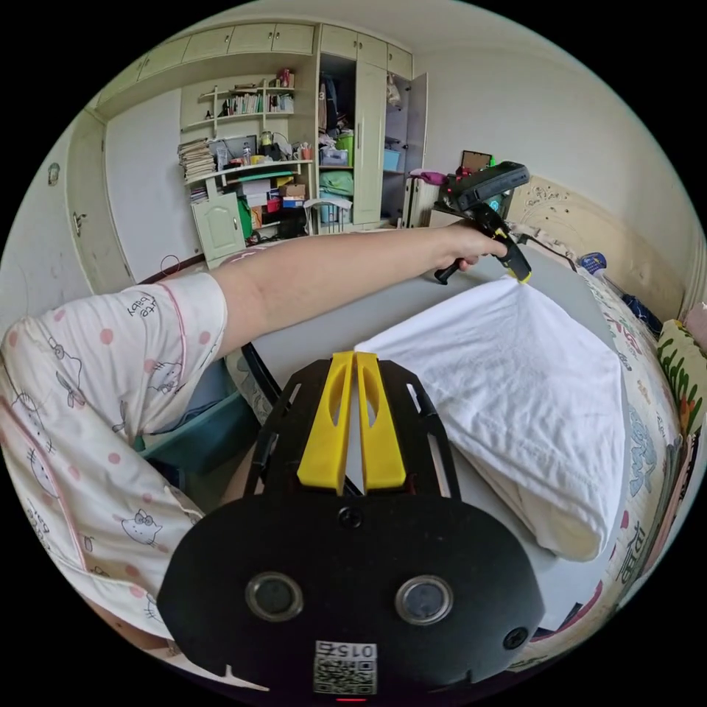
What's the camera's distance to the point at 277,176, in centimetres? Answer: The camera is 268.7 centimetres from the point at 277,176.
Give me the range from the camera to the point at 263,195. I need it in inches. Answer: Approximately 115.7 inches.
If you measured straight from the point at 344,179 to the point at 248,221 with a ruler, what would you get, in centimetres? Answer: It's about 195.5 centimetres.
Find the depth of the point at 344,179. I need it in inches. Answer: That's 122.1 inches.
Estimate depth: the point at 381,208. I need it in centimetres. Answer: Maybe 404.1 centimetres.
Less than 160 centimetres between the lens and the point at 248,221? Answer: nope
